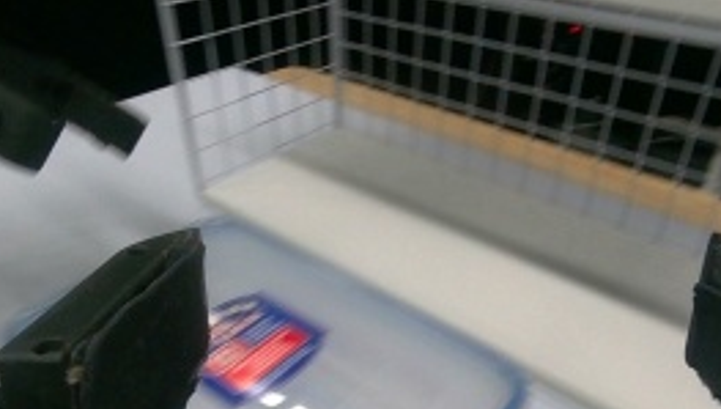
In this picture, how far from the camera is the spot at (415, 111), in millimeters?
Approx. 633 mm
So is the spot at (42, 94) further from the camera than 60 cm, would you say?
No
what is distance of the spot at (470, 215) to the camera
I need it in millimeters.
Approx. 419 mm
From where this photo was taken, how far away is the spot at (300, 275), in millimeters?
Approx. 273 mm
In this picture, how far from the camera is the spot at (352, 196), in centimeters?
Approx. 44.3 cm
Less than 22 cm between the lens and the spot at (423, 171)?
No
